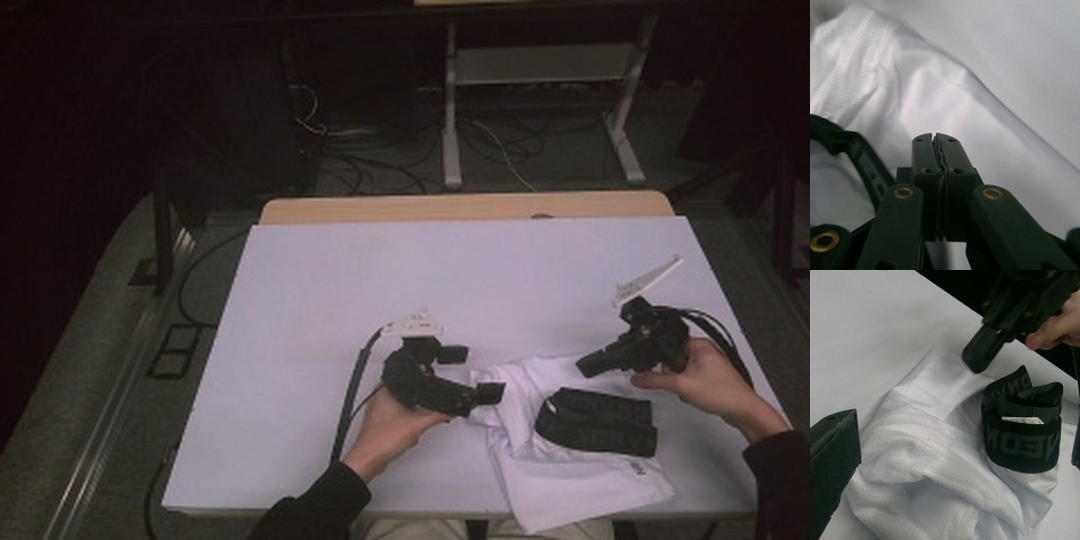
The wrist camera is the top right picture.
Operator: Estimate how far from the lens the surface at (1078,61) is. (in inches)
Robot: 6.0 in.
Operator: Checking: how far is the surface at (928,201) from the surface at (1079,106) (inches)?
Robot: 4.3 in.
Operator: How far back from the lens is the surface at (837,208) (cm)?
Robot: 15.9 cm.
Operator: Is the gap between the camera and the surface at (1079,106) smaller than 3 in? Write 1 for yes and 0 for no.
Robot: 0
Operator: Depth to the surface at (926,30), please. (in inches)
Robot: 7.5 in.
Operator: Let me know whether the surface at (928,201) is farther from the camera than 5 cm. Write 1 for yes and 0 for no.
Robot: 1
